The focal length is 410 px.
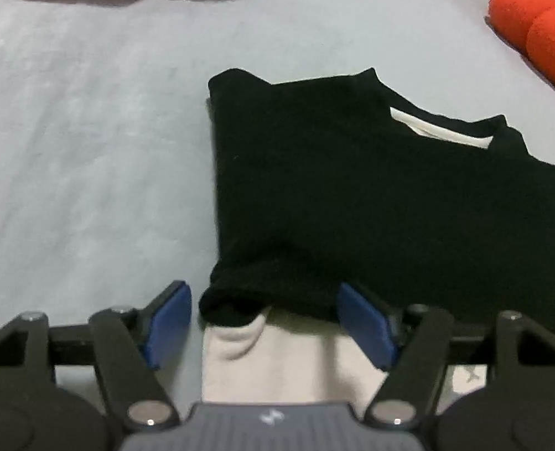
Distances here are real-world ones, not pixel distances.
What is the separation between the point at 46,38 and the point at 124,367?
0.817ft

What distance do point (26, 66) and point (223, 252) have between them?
0.173 meters

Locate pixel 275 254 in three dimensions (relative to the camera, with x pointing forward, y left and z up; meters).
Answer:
(0.177, 0.001, -0.013)

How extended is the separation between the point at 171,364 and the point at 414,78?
1.091ft

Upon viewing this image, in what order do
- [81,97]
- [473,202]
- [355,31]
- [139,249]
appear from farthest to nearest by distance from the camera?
[355,31] → [473,202] → [81,97] → [139,249]

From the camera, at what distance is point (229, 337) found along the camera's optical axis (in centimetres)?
16.1

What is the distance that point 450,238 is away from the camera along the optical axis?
0.200 m

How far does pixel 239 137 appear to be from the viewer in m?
0.216

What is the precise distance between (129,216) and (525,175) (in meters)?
0.309

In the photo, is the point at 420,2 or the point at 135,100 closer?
the point at 135,100

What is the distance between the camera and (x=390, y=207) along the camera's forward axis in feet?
0.672

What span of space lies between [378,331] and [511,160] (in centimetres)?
28.0

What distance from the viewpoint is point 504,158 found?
1.013 ft

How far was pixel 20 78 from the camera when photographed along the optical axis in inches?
7.94

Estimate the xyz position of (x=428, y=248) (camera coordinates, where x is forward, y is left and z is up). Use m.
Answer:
(0.189, -0.072, -0.012)

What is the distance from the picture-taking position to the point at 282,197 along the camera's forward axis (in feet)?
0.646

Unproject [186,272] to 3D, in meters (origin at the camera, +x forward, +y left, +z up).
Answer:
(0.181, 0.040, -0.021)

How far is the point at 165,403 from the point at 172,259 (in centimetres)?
12.0

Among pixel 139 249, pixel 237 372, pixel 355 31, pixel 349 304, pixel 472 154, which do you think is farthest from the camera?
pixel 355 31

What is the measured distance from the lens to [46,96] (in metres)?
0.202

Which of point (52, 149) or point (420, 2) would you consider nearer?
point (52, 149)

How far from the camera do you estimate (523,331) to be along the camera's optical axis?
0.079 metres

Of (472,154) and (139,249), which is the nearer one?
(139,249)
